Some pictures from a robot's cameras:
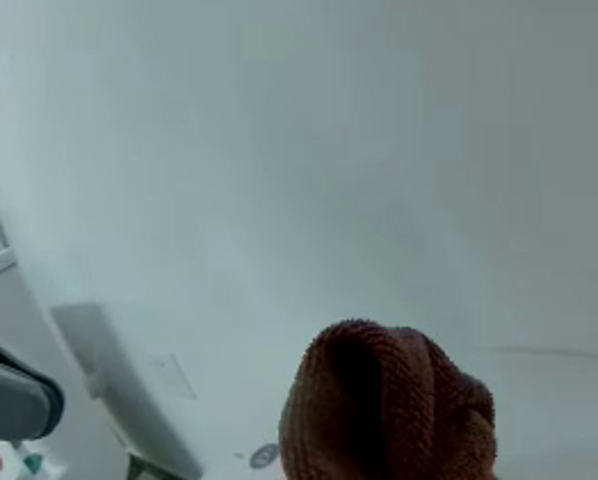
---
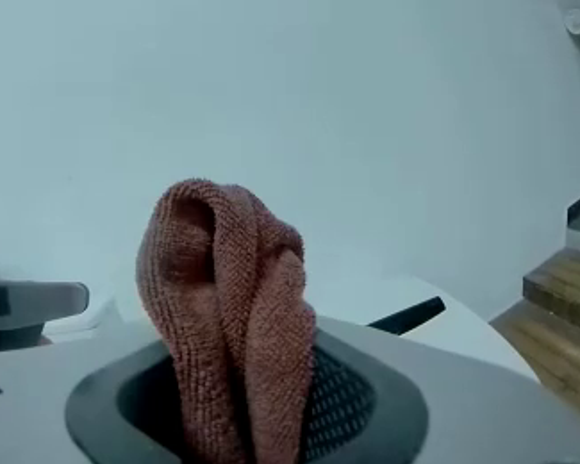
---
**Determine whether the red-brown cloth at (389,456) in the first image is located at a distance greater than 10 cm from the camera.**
No

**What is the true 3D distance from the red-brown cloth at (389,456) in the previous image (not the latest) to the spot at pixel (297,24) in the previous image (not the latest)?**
29.6 cm

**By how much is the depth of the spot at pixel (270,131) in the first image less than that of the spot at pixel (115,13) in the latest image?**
16.5 cm

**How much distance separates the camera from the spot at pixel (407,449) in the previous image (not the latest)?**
6.7 cm

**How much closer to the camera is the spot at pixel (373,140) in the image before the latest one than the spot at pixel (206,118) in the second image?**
36.5 cm

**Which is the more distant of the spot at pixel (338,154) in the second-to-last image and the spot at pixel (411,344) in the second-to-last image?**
The spot at pixel (338,154) in the second-to-last image

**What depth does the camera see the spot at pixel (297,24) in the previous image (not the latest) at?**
26.7 cm

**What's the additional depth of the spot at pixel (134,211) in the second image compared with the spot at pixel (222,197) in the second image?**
56.7 cm

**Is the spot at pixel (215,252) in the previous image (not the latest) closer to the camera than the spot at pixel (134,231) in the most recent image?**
Yes

